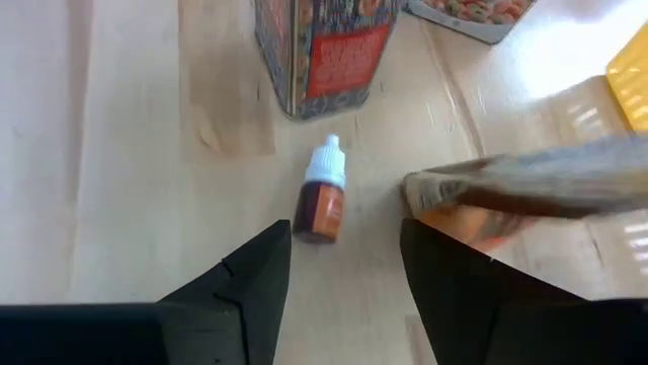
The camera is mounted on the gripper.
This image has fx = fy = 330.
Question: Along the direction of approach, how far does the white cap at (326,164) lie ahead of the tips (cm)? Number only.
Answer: 3.3

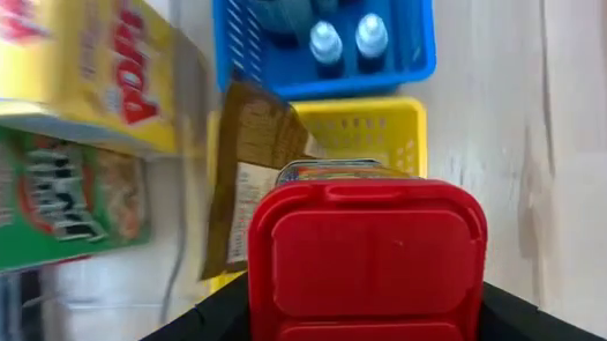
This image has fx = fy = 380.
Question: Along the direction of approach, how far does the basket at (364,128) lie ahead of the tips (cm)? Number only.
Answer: 11.3

